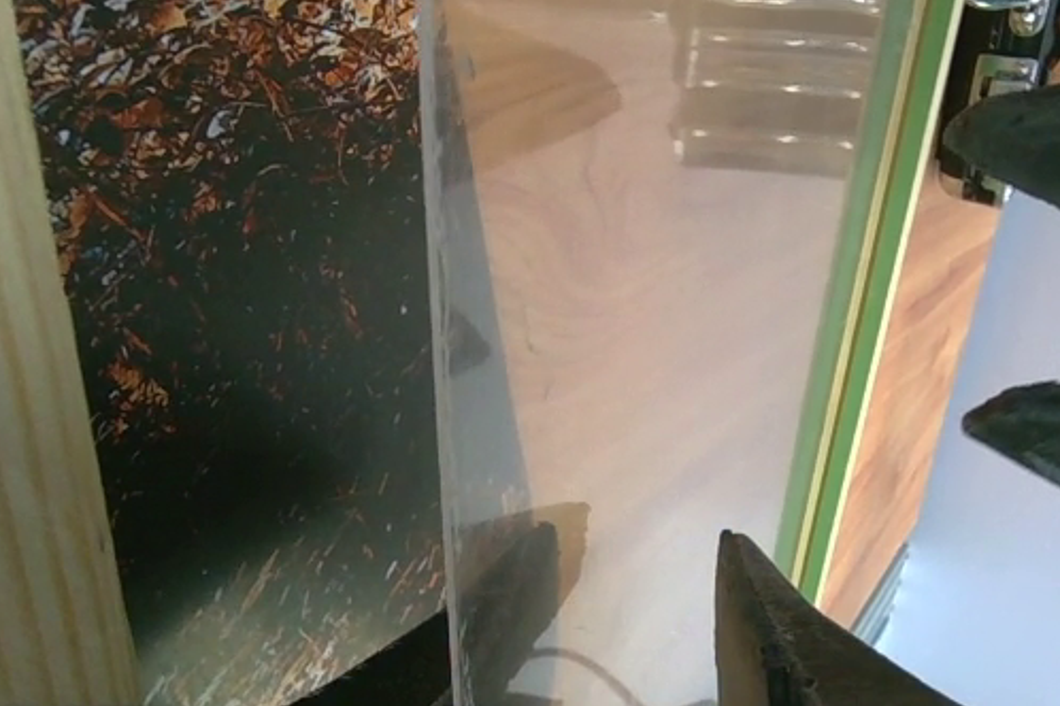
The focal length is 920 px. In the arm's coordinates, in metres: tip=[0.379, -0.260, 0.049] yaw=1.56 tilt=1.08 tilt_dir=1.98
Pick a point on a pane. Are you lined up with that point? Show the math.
Pane: at (660, 56)
Where the gripper would land if lowered straight down: (463, 487)
Offset right in the image: about 0.073 m
Offset up in the image: about 0.065 m
Image right, in the arm's axes = (cos(yaw), sin(yaw)) = (cos(1.56), sin(1.56)) = (0.011, 1.000)
Image up, in the arm's axes = (-sin(yaw), cos(yaw)) = (-1.000, 0.011)
Move = offset right * image right + offset up * image up = 0.073 * (0.011, 1.000) + 0.065 * (-1.000, 0.011) = (-0.064, 0.074) m
New position = tip + move = (0.379, -0.260) + (-0.064, 0.074) = (0.315, -0.186) m
Distance to move = sqrt((-0.064)^2 + 0.074^2) = 0.098 m
Lined up (within 0.02 m)? 0.098 >= 0.02, so no
